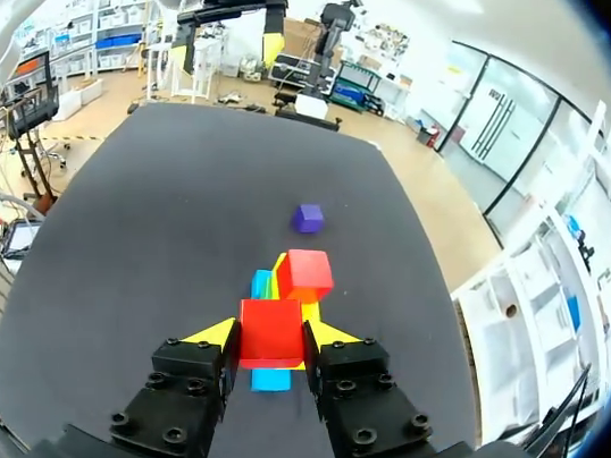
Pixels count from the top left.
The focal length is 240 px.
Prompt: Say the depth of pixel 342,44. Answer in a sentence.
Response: Pixel 342,44 appears at a camera distance of 316.5 centimetres.

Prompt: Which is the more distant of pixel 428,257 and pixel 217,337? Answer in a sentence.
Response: As for pixel 428,257 and pixel 217,337, the farther away is pixel 428,257.

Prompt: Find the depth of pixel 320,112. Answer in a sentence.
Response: Along the camera's viewing axis, pixel 320,112 is 219.4 centimetres out.

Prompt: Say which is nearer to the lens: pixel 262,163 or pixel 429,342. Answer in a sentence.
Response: For pixel 262,163 versus pixel 429,342, closer to the camera is pixel 429,342.

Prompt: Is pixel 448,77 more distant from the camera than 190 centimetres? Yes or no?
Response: yes

